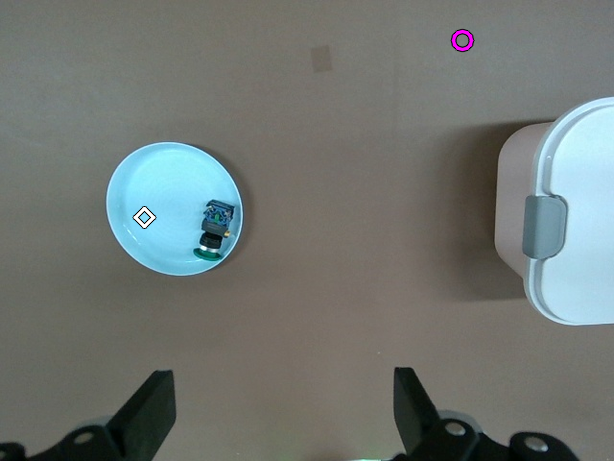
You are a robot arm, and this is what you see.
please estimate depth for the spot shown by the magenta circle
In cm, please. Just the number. 46.2
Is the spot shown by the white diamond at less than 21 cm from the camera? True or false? False.
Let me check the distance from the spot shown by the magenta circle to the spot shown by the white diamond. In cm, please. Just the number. 48.1
